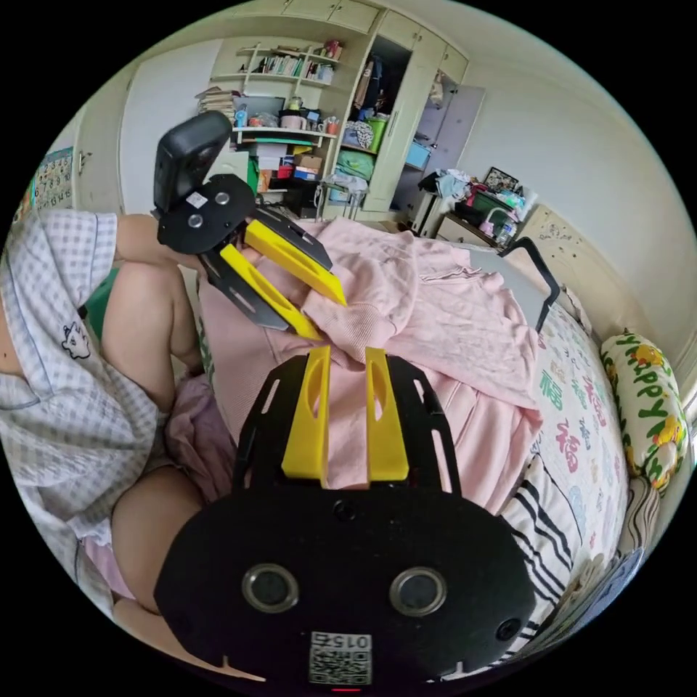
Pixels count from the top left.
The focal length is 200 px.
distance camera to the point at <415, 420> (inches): 3.0
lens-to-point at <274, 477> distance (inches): 2.2
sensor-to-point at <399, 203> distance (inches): 90.3
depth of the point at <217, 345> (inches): 8.5
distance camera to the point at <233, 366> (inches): 7.9
